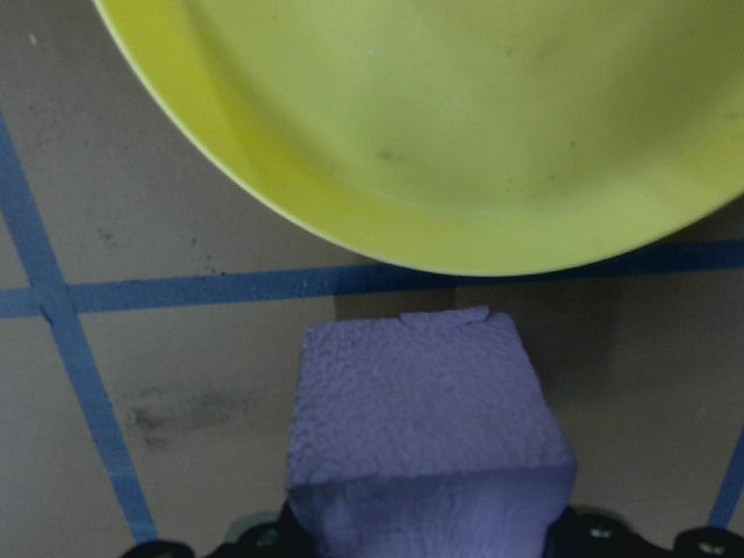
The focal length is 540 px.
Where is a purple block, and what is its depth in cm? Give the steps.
Location: (424, 436)
Edges: (291, 432), (562, 432)
Span in pixels = 562 - 291 = 271 px
Physical span: about 5.6 cm
Distance from the camera = focal length * physical span / span in pixels = 540 * 5.6 / 271 = 11.2 cm
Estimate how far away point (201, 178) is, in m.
0.148
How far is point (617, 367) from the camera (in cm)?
18.6
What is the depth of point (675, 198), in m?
0.139
